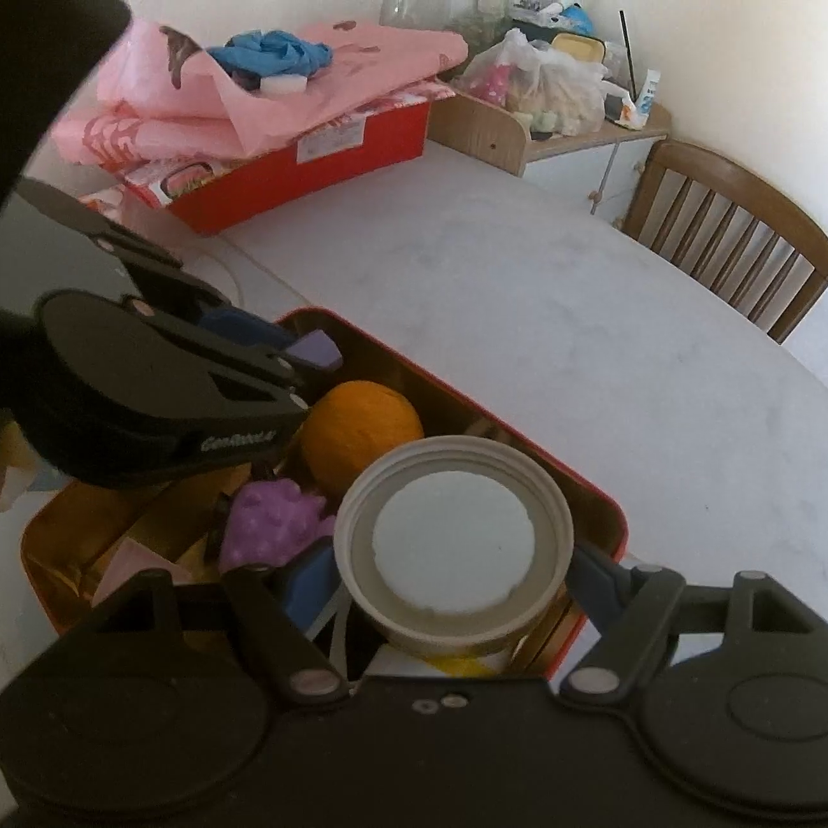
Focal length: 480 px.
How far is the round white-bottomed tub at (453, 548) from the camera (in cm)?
13.3
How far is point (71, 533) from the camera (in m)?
0.15
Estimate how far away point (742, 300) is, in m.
0.85
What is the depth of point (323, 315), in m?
0.22
